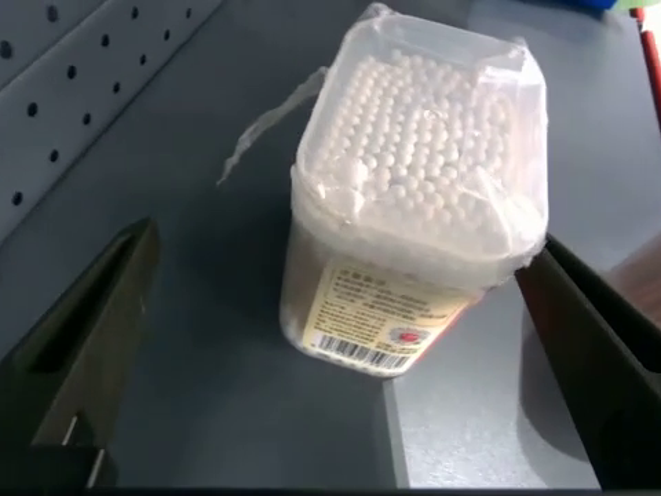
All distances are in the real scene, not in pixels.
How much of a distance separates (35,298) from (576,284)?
0.19m

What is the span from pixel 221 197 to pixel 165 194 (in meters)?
0.03

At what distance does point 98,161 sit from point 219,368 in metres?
0.12

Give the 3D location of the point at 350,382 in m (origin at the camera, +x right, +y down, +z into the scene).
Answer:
(0.007, 0.053, 0.178)

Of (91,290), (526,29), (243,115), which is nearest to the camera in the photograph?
(91,290)

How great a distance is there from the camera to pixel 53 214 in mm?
195

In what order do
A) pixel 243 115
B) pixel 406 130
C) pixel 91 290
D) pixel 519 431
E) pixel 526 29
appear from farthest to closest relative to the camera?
1. pixel 526 29
2. pixel 243 115
3. pixel 519 431
4. pixel 406 130
5. pixel 91 290

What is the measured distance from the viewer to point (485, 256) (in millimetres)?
104

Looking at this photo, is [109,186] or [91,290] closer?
[91,290]

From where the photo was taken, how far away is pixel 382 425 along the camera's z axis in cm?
17.1

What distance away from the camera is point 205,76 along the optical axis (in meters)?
0.26

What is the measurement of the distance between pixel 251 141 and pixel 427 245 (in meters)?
0.16

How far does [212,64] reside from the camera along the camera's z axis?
0.27 metres

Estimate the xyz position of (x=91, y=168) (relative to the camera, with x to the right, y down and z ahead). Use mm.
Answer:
(-118, -39, 213)

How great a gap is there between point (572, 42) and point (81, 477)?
1.291 feet

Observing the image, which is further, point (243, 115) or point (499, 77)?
point (243, 115)

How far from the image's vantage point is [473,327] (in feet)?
0.65

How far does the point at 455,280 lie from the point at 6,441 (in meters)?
0.09

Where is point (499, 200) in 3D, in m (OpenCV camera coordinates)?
(0.040, -0.011, 0.111)

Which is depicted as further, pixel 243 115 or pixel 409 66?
pixel 243 115

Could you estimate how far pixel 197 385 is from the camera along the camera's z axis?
0.16 meters

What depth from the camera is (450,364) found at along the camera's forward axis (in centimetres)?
18.7

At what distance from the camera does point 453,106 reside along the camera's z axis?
0.13 m
